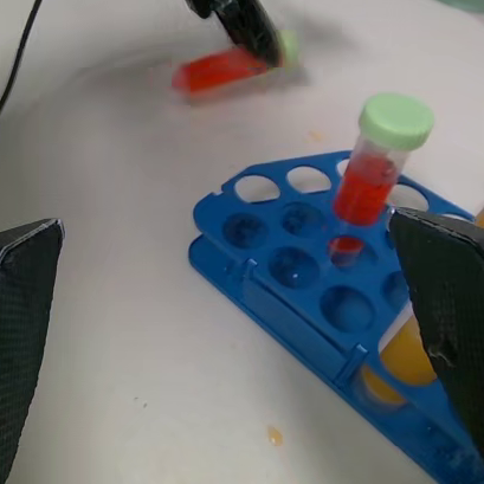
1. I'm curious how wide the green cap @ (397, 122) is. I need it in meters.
0.033 m
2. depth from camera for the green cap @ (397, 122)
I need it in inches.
8.8 in
